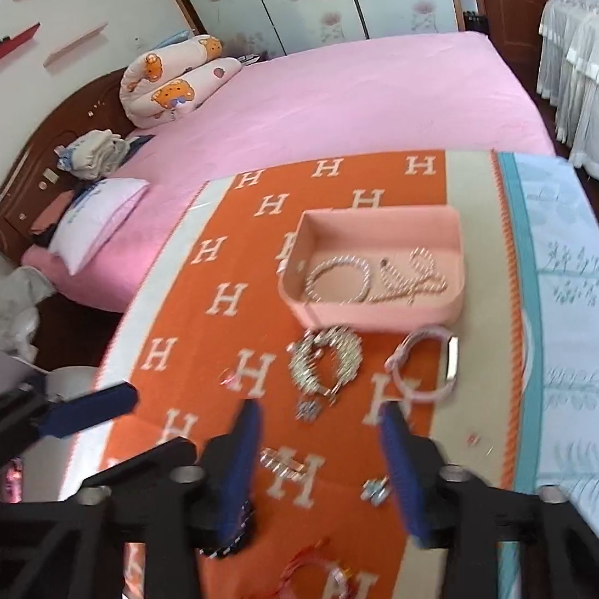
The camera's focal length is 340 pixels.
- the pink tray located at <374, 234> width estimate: 194 mm
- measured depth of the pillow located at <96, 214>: 876 mm
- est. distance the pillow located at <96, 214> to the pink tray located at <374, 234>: 970 mm
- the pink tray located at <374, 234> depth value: 381 mm
